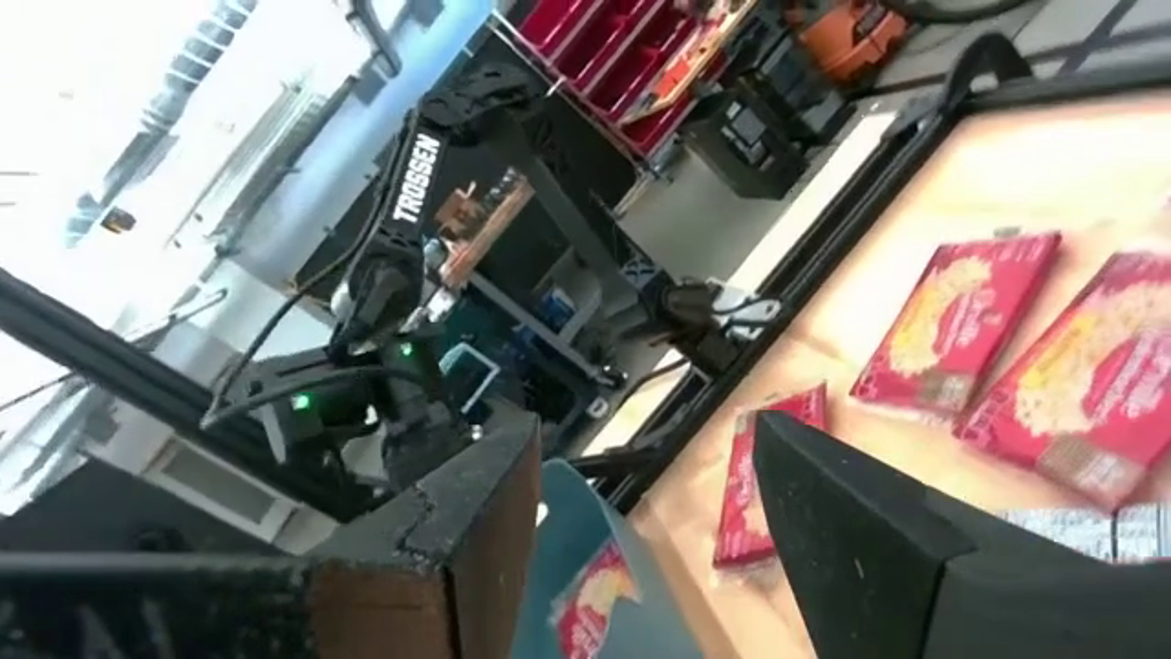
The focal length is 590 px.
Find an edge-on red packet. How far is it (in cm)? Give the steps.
Pixel: (977, 286)
Opposite edges: (901, 411), (1007, 238)
Size in the image = √((1007 - 901)² + (411 - 238)²) = 203 px
True size ≈ 16.3 cm
Distance = focal length · true size / size in the image = 590 · 16.3 / 203 = 47.4 cm
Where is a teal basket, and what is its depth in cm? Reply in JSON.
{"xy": [648, 632], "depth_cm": 41.1}
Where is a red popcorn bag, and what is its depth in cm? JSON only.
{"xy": [1071, 418], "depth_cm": 34.1}
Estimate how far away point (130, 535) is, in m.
2.48
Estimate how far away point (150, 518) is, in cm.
261.6
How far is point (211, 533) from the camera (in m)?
2.75
